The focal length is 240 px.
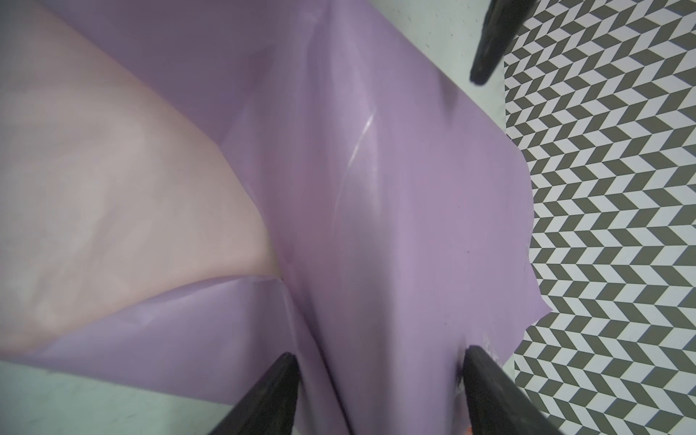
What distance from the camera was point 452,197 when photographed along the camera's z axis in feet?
0.321

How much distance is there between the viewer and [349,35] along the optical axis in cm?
6.0

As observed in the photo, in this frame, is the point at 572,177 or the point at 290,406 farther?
the point at 572,177

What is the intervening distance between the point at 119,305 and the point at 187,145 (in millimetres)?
59

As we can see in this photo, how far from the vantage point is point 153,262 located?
0.090m

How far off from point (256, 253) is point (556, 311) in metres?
0.495

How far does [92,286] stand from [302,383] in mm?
75

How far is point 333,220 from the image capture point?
0.065m

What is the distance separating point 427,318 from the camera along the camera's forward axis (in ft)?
0.254

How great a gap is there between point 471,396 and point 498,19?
110mm

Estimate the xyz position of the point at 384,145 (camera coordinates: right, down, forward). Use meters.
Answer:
(0.008, -0.017, 0.063)

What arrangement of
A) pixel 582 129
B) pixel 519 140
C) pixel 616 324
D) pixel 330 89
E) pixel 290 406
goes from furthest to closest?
pixel 519 140 > pixel 582 129 > pixel 616 324 > pixel 290 406 > pixel 330 89

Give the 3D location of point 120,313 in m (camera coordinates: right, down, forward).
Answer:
(-0.080, 0.031, 0.083)

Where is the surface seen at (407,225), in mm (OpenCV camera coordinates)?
(15, 2, 70)

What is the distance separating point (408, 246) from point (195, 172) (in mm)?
89

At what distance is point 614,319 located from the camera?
0.359 meters

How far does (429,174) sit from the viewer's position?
0.271 ft

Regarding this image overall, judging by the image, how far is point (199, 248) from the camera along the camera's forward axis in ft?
0.331

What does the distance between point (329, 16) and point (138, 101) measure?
0.078m

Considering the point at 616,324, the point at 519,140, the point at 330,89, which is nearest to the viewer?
the point at 330,89

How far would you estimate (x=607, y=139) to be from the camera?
1.268 ft

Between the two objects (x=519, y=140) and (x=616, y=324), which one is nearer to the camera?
(x=616, y=324)

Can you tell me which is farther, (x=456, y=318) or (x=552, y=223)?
(x=552, y=223)
